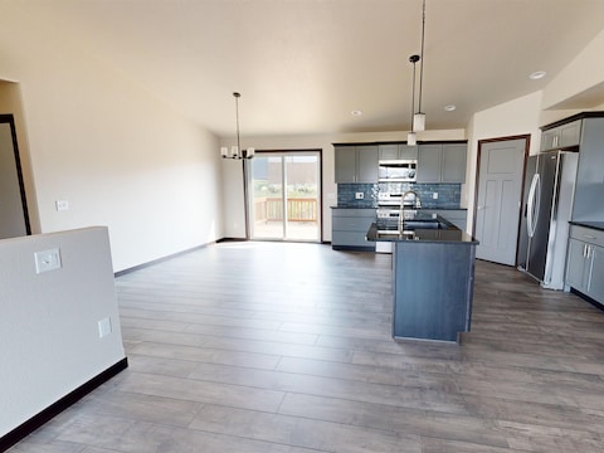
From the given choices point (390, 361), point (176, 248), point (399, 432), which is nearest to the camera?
point (399, 432)

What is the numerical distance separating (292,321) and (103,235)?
174 cm

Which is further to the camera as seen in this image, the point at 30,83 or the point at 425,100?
the point at 425,100

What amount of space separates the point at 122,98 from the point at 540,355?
5913 mm

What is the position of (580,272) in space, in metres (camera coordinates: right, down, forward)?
(3.30, 0.54, 3.20)

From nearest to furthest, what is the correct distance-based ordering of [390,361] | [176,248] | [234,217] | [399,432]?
[399,432] → [390,361] → [176,248] → [234,217]

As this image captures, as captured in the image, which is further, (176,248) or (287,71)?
(176,248)

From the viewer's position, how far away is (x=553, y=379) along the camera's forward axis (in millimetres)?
1924

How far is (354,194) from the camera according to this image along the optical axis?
644cm

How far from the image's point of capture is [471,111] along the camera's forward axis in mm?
4822

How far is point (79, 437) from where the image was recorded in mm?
1801

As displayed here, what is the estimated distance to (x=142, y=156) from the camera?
514 cm

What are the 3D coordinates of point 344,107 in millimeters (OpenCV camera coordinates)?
(746, -2028, 5056)

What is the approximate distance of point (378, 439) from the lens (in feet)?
5.20

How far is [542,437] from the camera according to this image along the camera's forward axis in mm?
1492

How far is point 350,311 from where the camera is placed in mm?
3212

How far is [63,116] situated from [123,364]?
127 inches

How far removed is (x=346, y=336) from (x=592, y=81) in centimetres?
372

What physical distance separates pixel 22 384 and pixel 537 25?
4.83 metres

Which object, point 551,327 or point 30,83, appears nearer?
point 551,327

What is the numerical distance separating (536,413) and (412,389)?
725 millimetres

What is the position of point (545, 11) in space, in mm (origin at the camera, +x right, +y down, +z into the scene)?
(2239, -1972, 2514)

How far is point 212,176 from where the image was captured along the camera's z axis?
278 inches
